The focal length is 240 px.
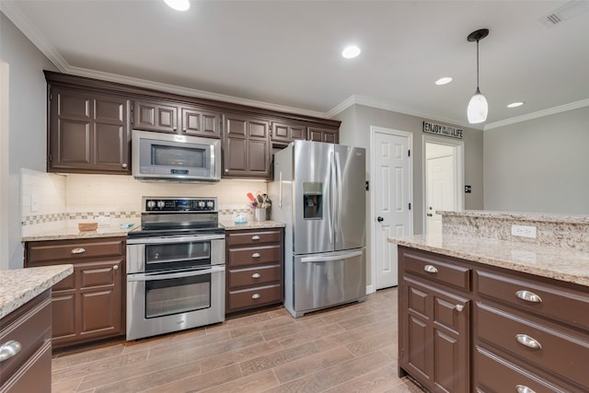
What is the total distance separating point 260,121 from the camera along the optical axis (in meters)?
2.99

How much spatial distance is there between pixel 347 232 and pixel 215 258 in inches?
58.7

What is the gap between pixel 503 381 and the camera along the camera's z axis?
111 centimetres

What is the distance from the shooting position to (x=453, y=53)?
220cm

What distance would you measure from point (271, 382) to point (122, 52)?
2.97 meters

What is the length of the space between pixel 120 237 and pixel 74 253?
1.07ft

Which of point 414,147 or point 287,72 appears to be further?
point 414,147

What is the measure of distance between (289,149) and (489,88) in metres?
2.60

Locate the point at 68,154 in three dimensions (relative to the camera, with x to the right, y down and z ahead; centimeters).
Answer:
(-210, -39, 220)

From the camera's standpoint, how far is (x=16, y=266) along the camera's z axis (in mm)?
1730

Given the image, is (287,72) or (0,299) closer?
(0,299)

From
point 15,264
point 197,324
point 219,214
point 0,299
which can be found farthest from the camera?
point 219,214

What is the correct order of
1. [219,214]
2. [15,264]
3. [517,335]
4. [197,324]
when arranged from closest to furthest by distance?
[517,335]
[15,264]
[197,324]
[219,214]

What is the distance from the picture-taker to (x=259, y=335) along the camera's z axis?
220cm

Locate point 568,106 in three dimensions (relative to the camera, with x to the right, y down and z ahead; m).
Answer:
(3.92, -1.29, 3.38)

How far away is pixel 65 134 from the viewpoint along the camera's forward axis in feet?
7.19

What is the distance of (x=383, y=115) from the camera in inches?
131

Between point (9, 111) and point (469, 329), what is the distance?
3.22 metres

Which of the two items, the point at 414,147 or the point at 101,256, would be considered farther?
the point at 414,147

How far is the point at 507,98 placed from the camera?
3207 millimetres

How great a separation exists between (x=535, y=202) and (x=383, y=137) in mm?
2793

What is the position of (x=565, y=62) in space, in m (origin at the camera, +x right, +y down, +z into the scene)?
(2.66, -1.32, 2.32)

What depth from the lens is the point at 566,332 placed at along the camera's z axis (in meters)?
0.92
